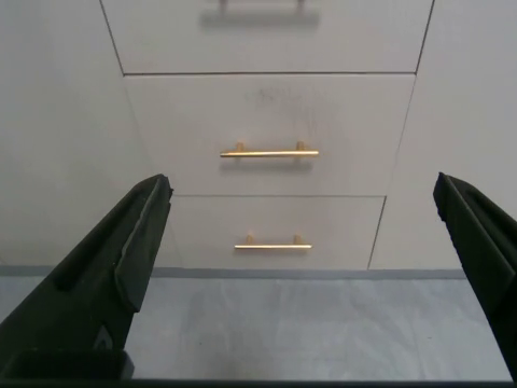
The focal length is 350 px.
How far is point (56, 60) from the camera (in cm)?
45.1
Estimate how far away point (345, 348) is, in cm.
70.2
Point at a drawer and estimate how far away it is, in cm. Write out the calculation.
Location: (176, 36)
Edges: (113, 36), (422, 36)
Size in pixels = 422 - 113 = 309 px
Real size ~ 37.5 cm
Depth = focal length * real size / size in pixels = 350 * 37.5 / 309 = 42.5 cm
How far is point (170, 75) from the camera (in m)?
0.462
